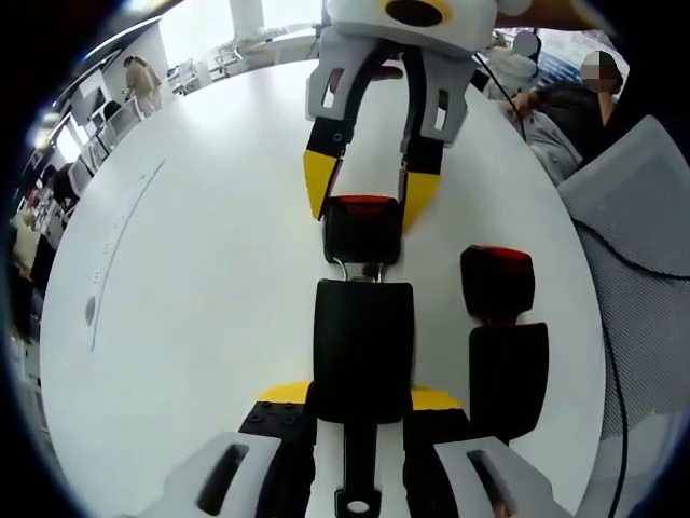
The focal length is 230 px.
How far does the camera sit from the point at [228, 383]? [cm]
12.0 centimeters
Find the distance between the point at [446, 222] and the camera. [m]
0.168 meters
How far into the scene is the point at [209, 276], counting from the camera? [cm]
14.8 centimeters
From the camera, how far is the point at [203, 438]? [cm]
9.9 centimeters
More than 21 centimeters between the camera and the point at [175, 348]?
nope
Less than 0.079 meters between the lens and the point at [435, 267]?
nope
